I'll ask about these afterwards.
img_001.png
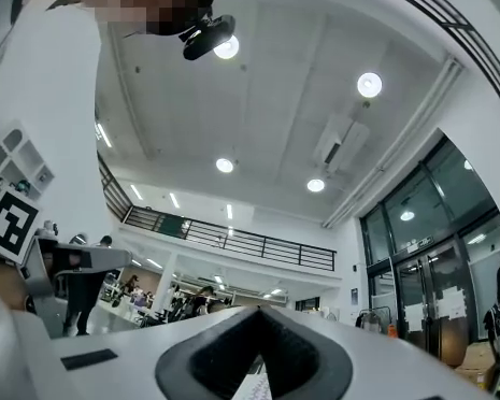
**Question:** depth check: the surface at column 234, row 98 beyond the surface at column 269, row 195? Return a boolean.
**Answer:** False

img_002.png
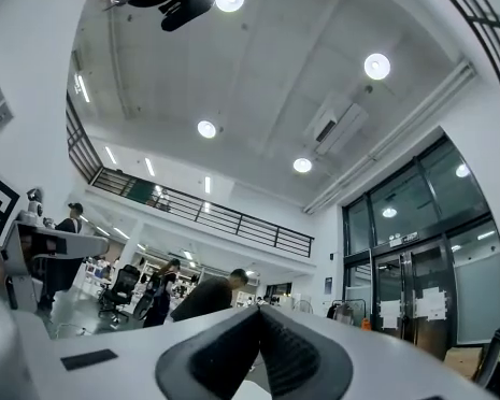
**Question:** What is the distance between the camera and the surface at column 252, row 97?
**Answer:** 4.73 metres

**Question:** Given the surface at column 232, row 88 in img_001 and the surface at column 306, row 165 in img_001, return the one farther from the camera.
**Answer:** The surface at column 306, row 165 in img_001

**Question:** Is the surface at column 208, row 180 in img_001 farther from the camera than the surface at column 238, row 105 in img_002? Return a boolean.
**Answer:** True

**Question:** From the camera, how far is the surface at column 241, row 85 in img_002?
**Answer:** 4.49 metres

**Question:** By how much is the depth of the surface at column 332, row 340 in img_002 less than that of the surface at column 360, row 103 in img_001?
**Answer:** 4.15 metres

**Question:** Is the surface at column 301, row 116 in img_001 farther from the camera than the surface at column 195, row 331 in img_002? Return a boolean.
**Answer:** True

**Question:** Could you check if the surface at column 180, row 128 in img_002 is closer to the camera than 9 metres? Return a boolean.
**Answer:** True

